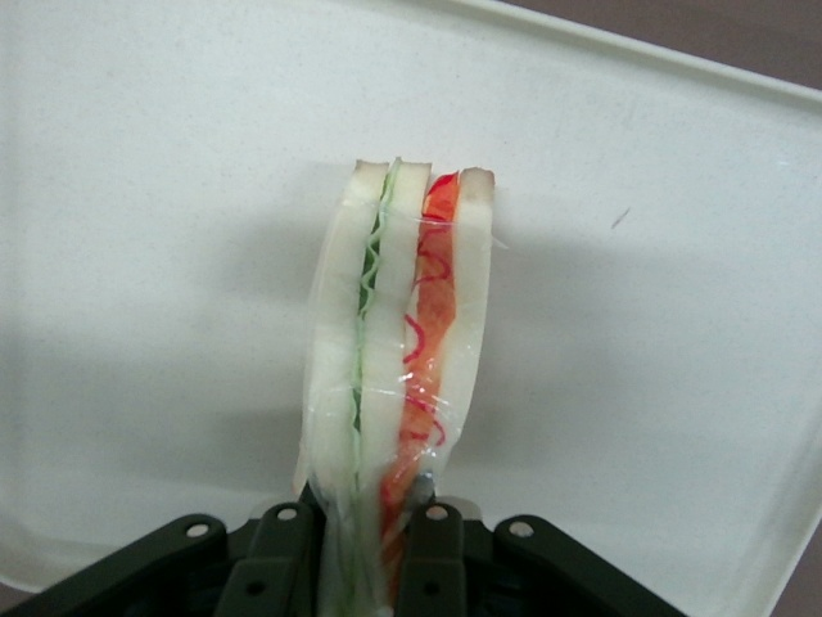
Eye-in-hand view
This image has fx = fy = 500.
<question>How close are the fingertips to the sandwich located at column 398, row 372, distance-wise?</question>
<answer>~2 inches</answer>
